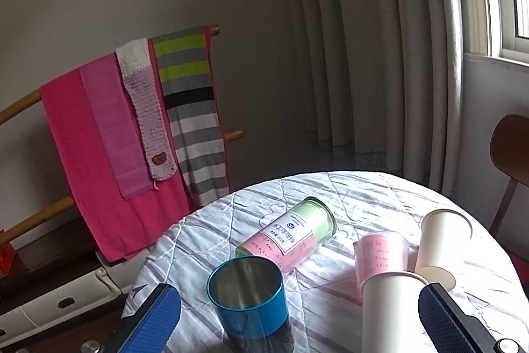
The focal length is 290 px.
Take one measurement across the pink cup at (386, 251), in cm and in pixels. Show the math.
True span ~ 6.6 cm
Endpoints: (355, 266), (407, 243)
Span in pixels = sqrt((407 - 355)**2 + (266 - 243)**2) = 57 px
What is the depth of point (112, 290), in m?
1.10
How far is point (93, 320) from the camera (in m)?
1.10
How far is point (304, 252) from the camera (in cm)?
36.0
